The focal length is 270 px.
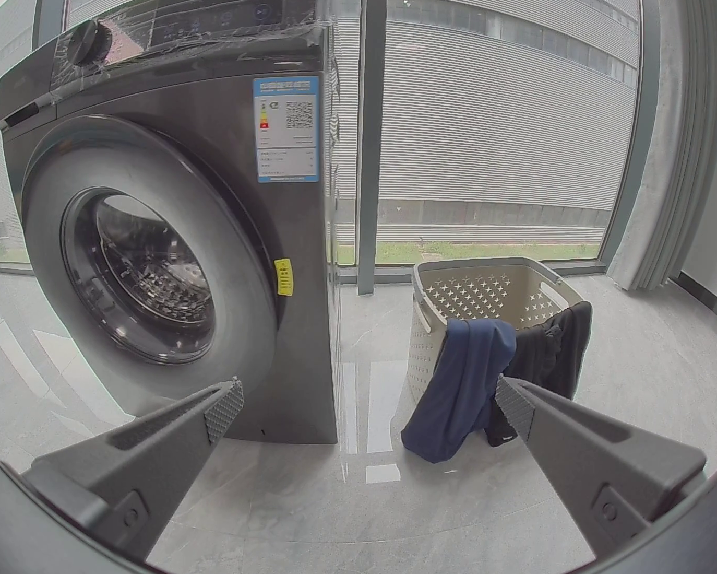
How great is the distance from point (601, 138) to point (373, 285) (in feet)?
4.533

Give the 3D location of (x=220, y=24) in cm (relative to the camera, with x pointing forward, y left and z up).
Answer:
(16.9, 13.6, 24.5)

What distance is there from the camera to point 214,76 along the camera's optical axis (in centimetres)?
20.2

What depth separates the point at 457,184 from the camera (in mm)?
1058

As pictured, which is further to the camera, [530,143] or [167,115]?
[530,143]

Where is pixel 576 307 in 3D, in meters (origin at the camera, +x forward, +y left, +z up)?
(0.471, -0.451, -0.057)

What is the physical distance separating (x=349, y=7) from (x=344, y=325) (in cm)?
111.7

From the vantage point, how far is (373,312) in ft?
3.443

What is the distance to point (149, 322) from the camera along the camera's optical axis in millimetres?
454

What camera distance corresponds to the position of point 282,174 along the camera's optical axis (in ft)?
0.874

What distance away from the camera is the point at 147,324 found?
449 millimetres

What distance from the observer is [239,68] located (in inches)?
7.89

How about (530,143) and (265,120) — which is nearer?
(265,120)

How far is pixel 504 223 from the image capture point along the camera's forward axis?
117.4 centimetres

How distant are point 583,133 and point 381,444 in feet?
5.033

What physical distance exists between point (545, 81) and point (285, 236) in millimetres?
1295

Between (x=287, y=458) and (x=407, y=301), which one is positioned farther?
(x=407, y=301)
